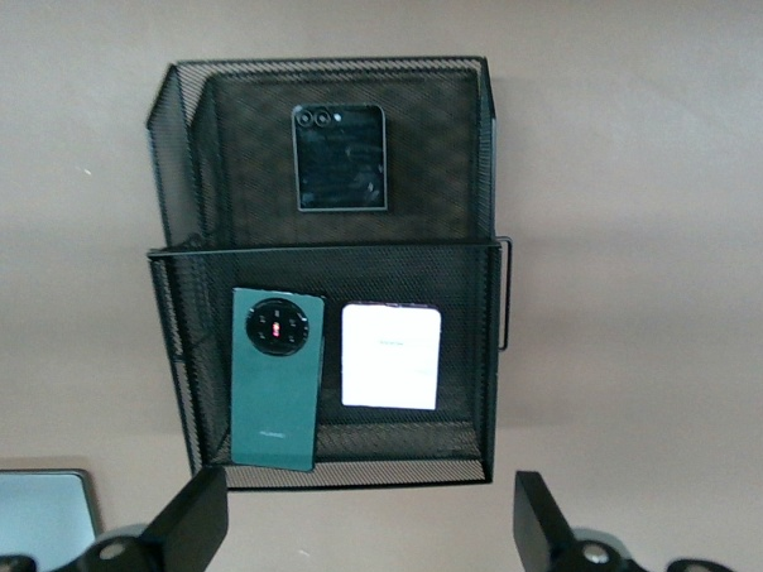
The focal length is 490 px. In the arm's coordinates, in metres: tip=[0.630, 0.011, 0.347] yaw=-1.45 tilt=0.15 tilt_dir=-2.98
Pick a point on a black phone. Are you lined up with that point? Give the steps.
Black phone: at (337, 138)
Spot straight below the gripper: (387, 311)
Offset right in the image ~ -0.037 m
Offset up in the image ~ 0.126 m
Image right, in the arm's axes = (cos(yaw), sin(yaw)) = (cos(-1.45), sin(-1.45)) = (0.121, -0.993)
Image up, in the arm's axes = (-sin(yaw), cos(yaw)) = (0.993, 0.121)
Move = offset right * image right + offset up * image up = -0.037 * (0.121, -0.993) + 0.126 * (0.993, 0.121) = (0.121, 0.052) m
Goal = tip + move = (0.630, 0.011) + (0.121, 0.052) = (0.751, 0.063) m
Length of the move = sqrt(0.121**2 + 0.052**2) = 0.132 m
Lined up (within 0.02 m)? 0.132 >= 0.02, so no
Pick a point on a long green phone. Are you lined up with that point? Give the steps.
Long green phone: at (276, 369)
Spot straight below the gripper: (387, 311)
Offset right in the image ~ -0.088 m
Offset up in the image ~ -0.047 m
Image right, in the arm's axes = (cos(yaw), sin(yaw)) = (cos(-1.45), sin(-1.45)) = (0.121, -0.993)
Image up, in the arm's axes = (-sin(yaw), cos(yaw)) = (0.993, 0.121)
Move = offset right * image right + offset up * image up = -0.088 * (0.121, -0.993) + (-0.047) * (0.993, 0.121) = (-0.057, 0.082) m
Goal = tip + move = (0.630, 0.011) + (-0.057, 0.082) = (0.573, 0.093) m
Length of the move = sqrt((-0.057)**2 + 0.082**2) = 0.100 m
Lined up (within 0.02 m)? 0.100 >= 0.02, so no
